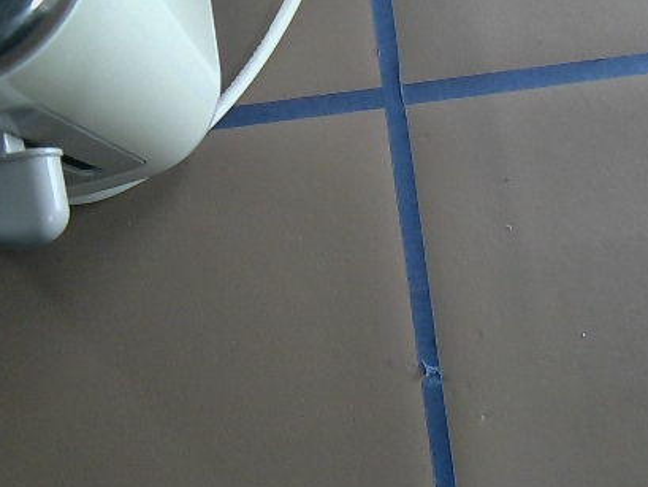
Question: So how far away from us is the point at x=552, y=371 in this picture?
Answer: It's roughly 0.351 m from the lens.

Question: What depth would a depth sensor at the camera report for the point at x=468, y=143?
Answer: I'd say 0.356 m.

Question: Not the pixel distance, the real one: how far is the point at x=415, y=105 from the point at x=468, y=143?
Answer: Somewhere around 0.031 m.

Question: What's the distance to the point at x=415, y=105 from the camera position?
Answer: Estimated at 0.358 m.

